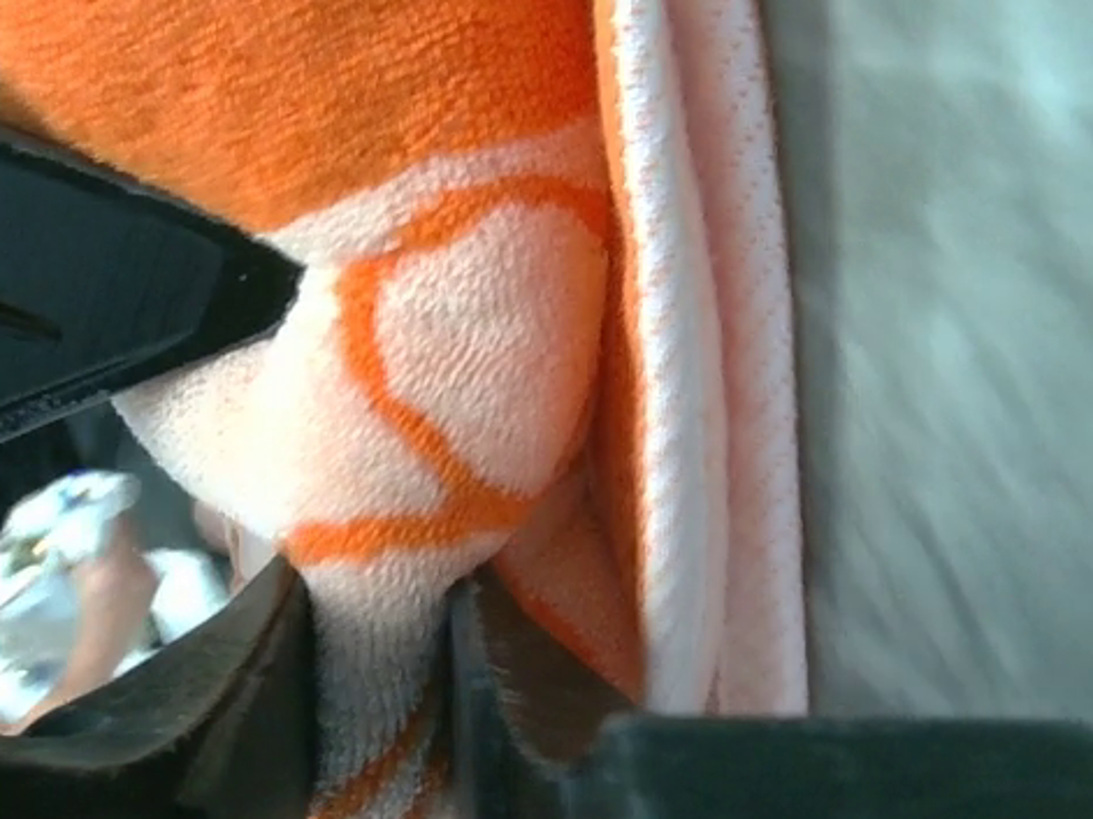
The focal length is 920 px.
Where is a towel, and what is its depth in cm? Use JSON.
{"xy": [481, 103], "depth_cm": 10.3}
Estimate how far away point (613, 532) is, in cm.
12.3
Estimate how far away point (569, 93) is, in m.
0.105
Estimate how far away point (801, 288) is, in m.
0.110
